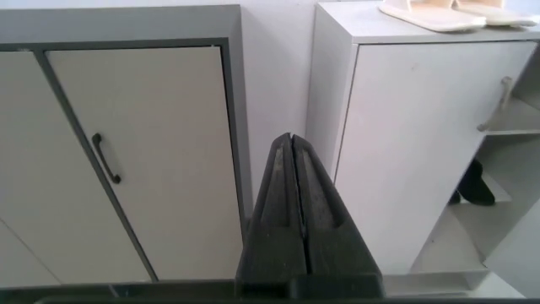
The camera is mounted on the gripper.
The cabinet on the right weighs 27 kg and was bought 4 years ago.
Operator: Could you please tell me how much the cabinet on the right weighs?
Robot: 27 kg
Operator: How far is the shelf near <515, 127> away from point <170, 222> in millimeters?
Robot: Somewhere around 732mm.
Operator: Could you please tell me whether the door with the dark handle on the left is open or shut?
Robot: Shut
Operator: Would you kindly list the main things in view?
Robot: Cabinets, door handles, shelves, a black item, pale objects, and a dark gripper
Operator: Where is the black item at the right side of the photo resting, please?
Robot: On an open shelf
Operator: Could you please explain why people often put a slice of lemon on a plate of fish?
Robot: Its sharp juice brightens the flavour and balances the fishy taste.
